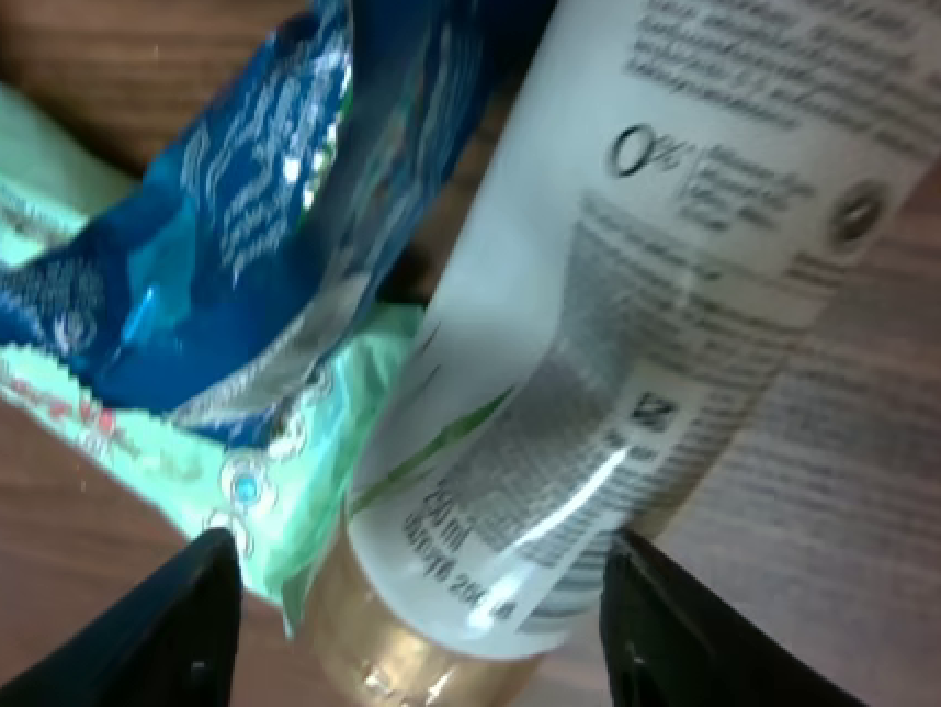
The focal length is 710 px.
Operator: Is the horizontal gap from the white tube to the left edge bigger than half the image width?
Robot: yes
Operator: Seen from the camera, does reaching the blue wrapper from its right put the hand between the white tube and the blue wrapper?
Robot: yes
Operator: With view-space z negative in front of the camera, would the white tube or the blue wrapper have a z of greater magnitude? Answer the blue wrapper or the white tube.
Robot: the blue wrapper
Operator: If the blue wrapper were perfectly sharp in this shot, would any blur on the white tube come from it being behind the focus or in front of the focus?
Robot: in front of the focus
